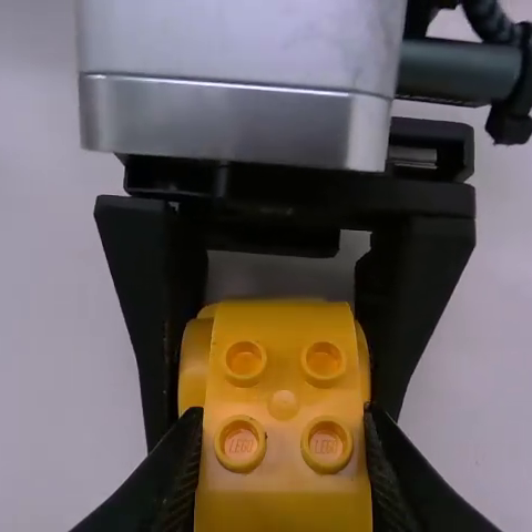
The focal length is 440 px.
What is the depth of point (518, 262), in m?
0.194
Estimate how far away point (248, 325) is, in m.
0.100
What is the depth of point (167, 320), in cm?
11.6
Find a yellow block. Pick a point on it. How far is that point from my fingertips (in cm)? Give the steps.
Where the fingertips would meet: pixel (282, 430), depth ~ 9.5 cm
Yellow block: pixel (276, 370), depth ~ 9.3 cm
Ahead = object depth - fingertip depth = 9.3 - 9.5 = -0.2 cm
Right of the fingertips ~ -0.1 cm
Down from the fingertips ~ -1.4 cm
Distance = sqrt(ahead**2 + right**2 + down**2) = sqrt((-0.2)**2 + (-0.1)**2 + (-1.4)**2) = 1.4 cm
